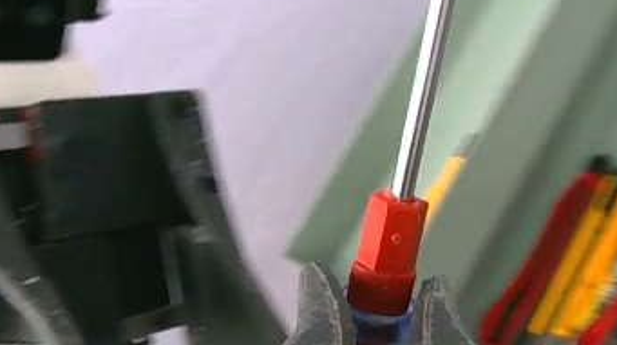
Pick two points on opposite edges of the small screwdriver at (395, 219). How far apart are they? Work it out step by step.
True size ≈ 1.1 cm
Endpoints: (367, 215), (424, 224)
Size in the image = √((424 - 367)² + (224 - 215)²) = 58 px
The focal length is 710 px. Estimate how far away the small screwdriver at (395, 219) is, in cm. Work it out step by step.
Depth = focal length × true size / size in the image = 710 × 1.1 / 58 = 13.5 cm
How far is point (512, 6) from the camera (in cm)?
54.7
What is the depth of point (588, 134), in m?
0.481
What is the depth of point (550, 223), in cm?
47.0
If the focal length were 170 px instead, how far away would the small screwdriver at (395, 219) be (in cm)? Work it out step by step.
Depth = focal length × true size / size in the image = 170 × 1.1 / 58 = 3.2 cm
